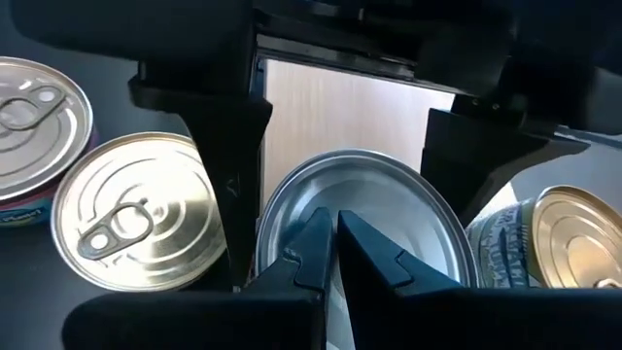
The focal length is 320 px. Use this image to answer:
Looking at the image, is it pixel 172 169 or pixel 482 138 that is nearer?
pixel 482 138

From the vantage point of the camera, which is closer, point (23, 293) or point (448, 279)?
point (448, 279)

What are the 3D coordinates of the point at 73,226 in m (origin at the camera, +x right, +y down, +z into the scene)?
(-0.098, 0.021, 0.129)

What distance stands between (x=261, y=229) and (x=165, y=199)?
0.066 meters

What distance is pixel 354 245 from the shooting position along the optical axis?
0.081m

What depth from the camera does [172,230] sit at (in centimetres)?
14.0

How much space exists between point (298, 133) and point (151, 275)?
10.4cm

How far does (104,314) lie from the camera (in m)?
0.033

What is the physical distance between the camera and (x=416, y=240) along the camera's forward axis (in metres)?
0.117

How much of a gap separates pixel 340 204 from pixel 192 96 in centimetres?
6.7

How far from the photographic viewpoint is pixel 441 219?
0.122m

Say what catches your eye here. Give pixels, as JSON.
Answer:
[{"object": "gold-lidded tin", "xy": [570, 247]}]

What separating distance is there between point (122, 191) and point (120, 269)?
0.035 metres

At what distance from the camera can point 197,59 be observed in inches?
2.37

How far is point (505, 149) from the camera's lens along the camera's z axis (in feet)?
0.366

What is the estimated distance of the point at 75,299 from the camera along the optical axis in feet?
0.499

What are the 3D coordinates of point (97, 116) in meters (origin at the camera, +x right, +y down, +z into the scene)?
(-0.128, -0.036, 0.188)

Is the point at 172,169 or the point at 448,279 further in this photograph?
the point at 172,169
